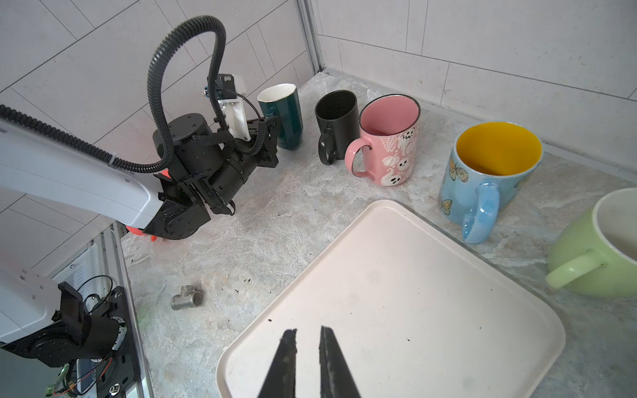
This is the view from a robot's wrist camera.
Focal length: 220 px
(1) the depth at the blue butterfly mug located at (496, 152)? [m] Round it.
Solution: 0.29 m
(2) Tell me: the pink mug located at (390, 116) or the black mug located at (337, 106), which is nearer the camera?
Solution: the pink mug
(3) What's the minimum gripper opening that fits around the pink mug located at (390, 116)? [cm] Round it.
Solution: 9 cm
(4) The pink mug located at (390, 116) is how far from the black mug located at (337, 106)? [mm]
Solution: 127 mm
